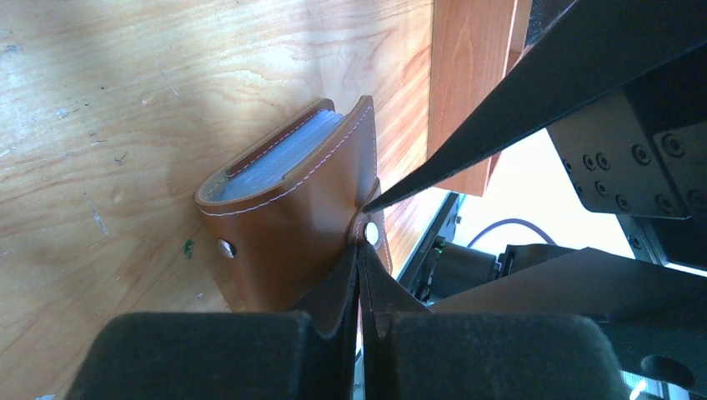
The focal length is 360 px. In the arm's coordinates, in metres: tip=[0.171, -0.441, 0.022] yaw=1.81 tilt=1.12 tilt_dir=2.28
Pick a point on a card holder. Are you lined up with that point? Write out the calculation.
Card holder: at (281, 202)
Going straight down, the gripper lands at: (358, 248)
Error right in the picture ~ -0.043 m
Error up in the picture ~ 0.039 m
Picture right, in the arm's axes = (cos(yaw), sin(yaw)) = (cos(1.81), sin(1.81)) = (-0.237, 0.972)
Picture up, in the arm's axes = (-sin(yaw), cos(yaw)) = (-0.972, -0.237)
Move = error right * picture right + error up * picture up = -0.043 * (-0.237, 0.972) + 0.039 * (-0.972, -0.237) = (-0.028, -0.051) m
Target = tip + move = (0.171, -0.441) + (-0.028, -0.051) = (0.143, -0.492) m
Length of the move = sqrt((-0.028)**2 + (-0.051)**2) = 0.058 m
Lined up (within 0.02 m)? 0.058 >= 0.02, so no
